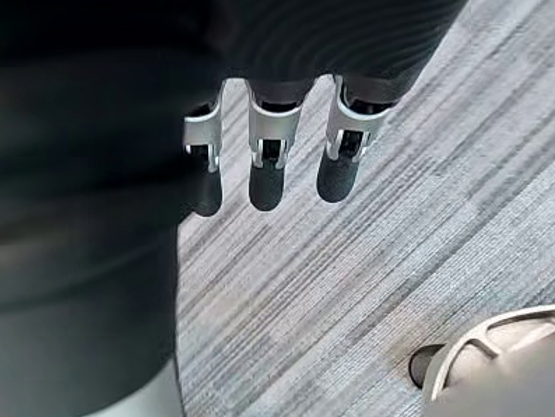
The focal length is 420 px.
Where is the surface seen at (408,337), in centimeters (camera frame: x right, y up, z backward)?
(16.9, -16.8, -55.7)

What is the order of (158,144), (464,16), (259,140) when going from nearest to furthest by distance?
(158,144) → (259,140) → (464,16)

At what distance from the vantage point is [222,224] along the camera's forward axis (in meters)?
0.671

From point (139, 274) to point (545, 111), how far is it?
2.130ft

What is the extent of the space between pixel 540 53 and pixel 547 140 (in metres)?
0.118

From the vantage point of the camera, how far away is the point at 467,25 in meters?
0.637

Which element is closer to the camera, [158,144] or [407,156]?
[158,144]

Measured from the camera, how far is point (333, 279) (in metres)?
0.601

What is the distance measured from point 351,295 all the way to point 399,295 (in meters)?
0.061

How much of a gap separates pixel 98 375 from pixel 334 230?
0.572 meters

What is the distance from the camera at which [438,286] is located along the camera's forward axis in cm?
56.5

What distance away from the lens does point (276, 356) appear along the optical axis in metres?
0.595

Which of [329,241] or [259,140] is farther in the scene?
[329,241]

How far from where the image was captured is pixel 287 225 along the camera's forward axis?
25.19 inches

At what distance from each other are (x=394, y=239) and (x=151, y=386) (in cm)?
55.9

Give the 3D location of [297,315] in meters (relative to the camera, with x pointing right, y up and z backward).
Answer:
(0.028, -0.153, -0.601)

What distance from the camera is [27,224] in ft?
0.155

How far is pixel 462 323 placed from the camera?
21.56 inches

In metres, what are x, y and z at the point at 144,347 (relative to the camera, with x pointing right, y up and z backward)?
(-0.020, -0.021, -0.061)

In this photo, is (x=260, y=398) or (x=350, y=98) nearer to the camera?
(x=350, y=98)

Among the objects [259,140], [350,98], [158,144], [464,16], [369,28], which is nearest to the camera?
[158,144]

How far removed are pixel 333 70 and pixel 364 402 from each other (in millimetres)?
550

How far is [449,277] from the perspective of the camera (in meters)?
0.564
